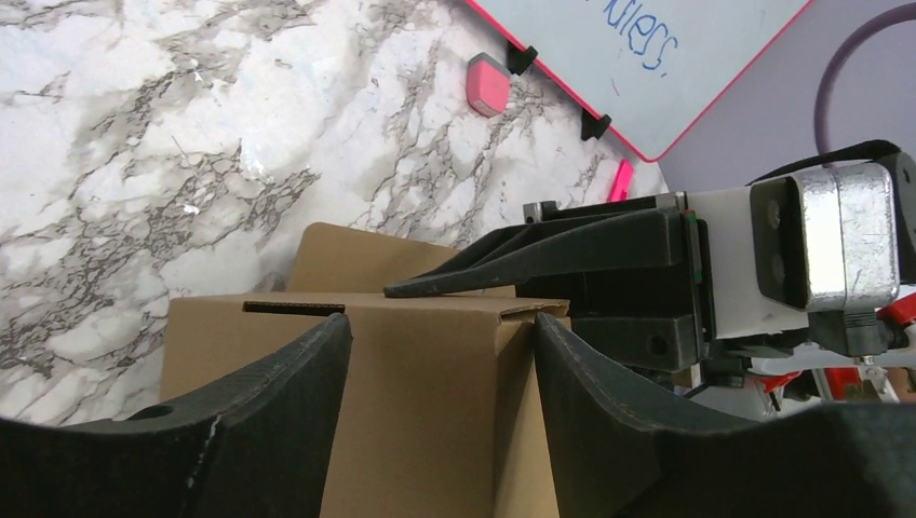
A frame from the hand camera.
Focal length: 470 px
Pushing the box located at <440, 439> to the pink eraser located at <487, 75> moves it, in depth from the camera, farther
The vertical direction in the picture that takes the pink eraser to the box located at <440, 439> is down.
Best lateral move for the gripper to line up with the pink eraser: right.
